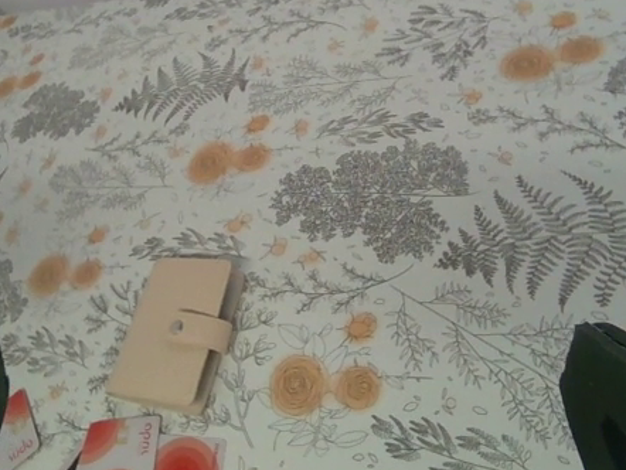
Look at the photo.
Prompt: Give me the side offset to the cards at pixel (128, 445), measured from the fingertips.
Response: left 10.8 centimetres

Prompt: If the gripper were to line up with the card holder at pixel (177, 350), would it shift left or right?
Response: left

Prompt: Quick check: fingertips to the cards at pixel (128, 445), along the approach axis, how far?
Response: 20.7 centimetres

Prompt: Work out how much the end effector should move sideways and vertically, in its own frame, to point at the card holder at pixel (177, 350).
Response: left 7.8 centimetres; down 23.7 centimetres

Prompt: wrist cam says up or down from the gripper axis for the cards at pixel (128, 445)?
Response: down

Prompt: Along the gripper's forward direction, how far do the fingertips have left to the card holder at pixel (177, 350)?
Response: 24.6 centimetres

